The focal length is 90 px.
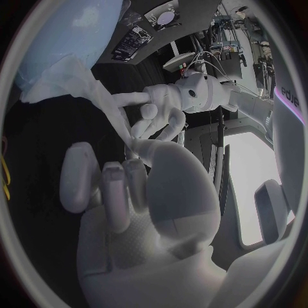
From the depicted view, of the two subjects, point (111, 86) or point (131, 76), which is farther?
point (131, 76)

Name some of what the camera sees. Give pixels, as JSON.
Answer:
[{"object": "thin white sheet face mask", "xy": [97, 96]}, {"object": "balloon", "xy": [63, 38]}]

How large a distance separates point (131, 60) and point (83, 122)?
47.0cm

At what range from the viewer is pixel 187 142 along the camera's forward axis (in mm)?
2429

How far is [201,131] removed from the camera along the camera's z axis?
244.0 cm

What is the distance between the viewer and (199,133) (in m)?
2.440

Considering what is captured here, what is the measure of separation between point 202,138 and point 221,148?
2.039 metres

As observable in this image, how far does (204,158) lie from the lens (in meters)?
1.779

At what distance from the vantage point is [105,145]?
25.18 inches

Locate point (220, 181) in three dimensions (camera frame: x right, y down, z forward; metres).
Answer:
(0.413, 0.136, 0.409)

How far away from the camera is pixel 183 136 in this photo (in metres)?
2.714

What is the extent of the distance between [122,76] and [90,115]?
1.903 feet

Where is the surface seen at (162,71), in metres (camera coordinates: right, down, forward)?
(0.309, -1.963, 2.114)

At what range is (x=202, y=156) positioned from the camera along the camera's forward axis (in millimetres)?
1833

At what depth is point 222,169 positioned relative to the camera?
427 mm

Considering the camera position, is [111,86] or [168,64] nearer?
[111,86]

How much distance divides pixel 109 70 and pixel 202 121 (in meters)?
2.919

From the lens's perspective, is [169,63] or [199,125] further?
[199,125]
